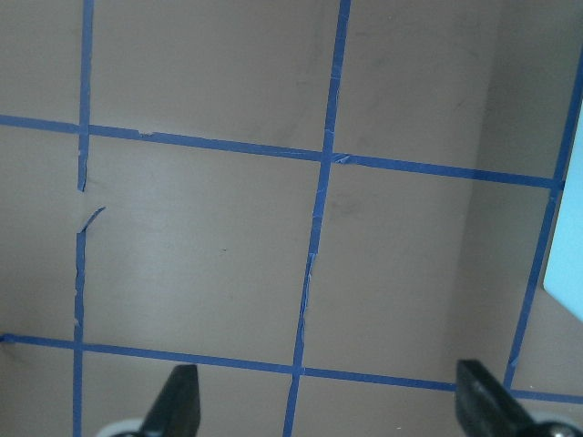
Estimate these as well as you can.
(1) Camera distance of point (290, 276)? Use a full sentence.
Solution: The camera depth at point (290, 276) is 456 millimeters.
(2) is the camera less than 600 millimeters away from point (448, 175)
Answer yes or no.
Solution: Yes
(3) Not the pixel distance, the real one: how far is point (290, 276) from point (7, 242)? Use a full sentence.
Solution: Going straight from point (290, 276) to point (7, 242) covers 305 millimeters.
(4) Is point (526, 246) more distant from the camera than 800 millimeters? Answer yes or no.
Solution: No
